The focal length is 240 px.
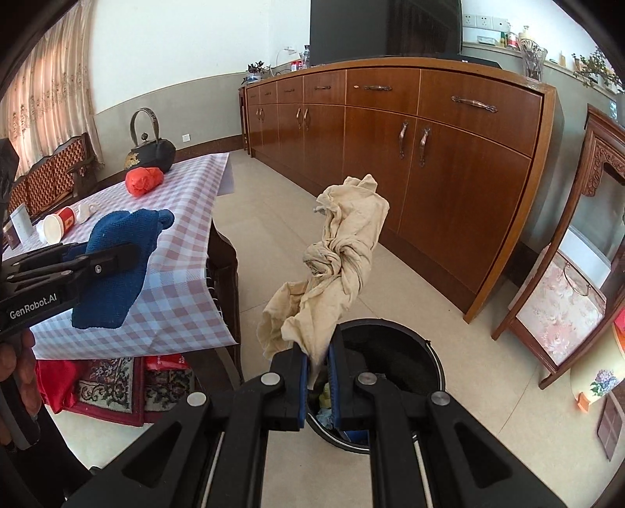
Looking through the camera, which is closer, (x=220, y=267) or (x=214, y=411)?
(x=214, y=411)

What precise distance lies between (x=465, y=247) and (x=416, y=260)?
23.3 centimetres

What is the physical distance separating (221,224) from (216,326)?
3.392ft

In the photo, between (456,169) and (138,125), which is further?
(138,125)

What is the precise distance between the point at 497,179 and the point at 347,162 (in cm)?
66.0

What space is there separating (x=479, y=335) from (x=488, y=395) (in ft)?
0.72

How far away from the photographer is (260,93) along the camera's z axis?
1471 millimetres

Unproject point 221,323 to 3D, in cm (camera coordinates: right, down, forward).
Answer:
(-10.6, 6.1, 25.3)

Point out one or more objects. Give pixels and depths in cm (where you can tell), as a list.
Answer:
- red paper cup (59, 226)
- round black bin (395, 352): 43.4 cm
- knotted beige rag (336, 270): 12.9 cm

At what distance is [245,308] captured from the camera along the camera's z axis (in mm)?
749

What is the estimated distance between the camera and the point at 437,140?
22.15 inches

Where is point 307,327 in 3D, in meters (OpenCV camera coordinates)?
(-0.003, 0.026, 0.104)

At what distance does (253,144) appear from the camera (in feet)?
6.65

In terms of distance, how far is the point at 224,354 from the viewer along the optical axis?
1.342 feet

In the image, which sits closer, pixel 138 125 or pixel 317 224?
pixel 317 224

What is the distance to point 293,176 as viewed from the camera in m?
1.51

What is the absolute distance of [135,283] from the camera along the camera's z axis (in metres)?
0.14

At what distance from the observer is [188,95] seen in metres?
1.79
